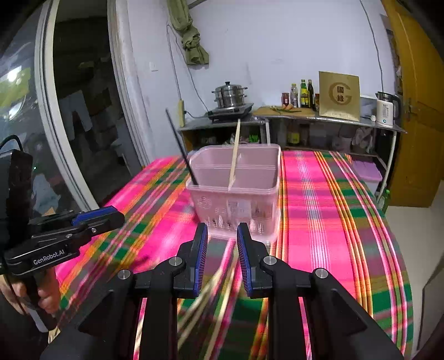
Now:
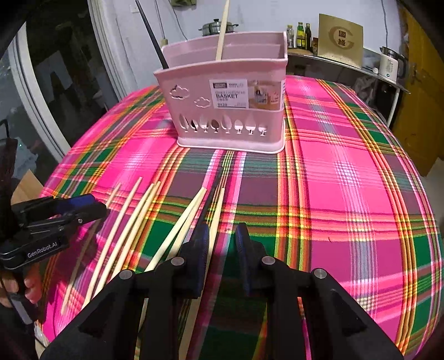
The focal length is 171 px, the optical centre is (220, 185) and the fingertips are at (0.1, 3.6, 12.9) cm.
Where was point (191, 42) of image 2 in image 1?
[212, 151]
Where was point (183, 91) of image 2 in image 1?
[207, 202]
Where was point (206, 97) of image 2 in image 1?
[223, 208]
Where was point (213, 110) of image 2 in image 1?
[228, 217]
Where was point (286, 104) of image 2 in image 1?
[284, 192]
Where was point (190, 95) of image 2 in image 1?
[212, 205]
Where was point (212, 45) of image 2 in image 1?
[227, 162]
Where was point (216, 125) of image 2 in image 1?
[229, 225]
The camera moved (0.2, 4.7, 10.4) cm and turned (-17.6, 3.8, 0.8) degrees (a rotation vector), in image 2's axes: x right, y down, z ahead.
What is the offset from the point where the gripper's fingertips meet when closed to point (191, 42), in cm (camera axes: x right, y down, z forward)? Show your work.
Same point in image 1: (212, 151)
Lens distortion: too large to triangulate
Depth by eye ≈ 18.1 cm
Right of the camera ≈ -4.2 cm
Down from the camera ≈ -21.0 cm
Offset = (right, down, depth) − fingertips = (-4.2, -21.0, 18.1) − (0.1, 3.6, 12.9) = (-4.3, -24.6, 5.2) cm
If I closed now, would that point be between the fingertips? no
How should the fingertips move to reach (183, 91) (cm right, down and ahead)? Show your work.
Same point in image 1: (207, 202)
Lens distortion: too large to triangulate
Depth by eye ≈ 16.3 cm
Right of the camera ≈ -4.1 cm
Down from the camera ≈ -10.3 cm
Offset = (right, down, depth) − fingertips = (-4.1, -10.3, 16.3) − (0.1, 3.6, 12.9) = (-4.2, -13.9, 3.4) cm
If I closed now, would that point be between the fingertips? no
